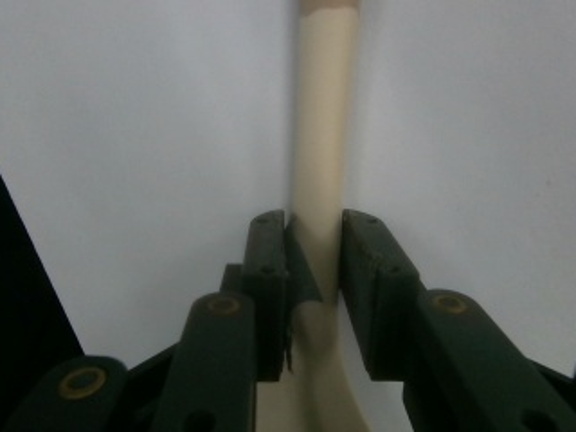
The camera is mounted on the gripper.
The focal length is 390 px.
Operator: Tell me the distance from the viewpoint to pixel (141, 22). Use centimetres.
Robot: Somewhere near 12 cm.
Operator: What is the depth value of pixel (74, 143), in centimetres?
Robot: Its depth is about 13 cm.
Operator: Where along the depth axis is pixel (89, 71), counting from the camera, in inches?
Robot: Pixel (89, 71) sits about 5 in away.
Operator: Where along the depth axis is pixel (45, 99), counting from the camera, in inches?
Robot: The depth is 5 in.
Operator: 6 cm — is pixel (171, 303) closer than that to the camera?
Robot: no
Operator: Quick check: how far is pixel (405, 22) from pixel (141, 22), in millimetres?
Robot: Best guess: 84 mm.
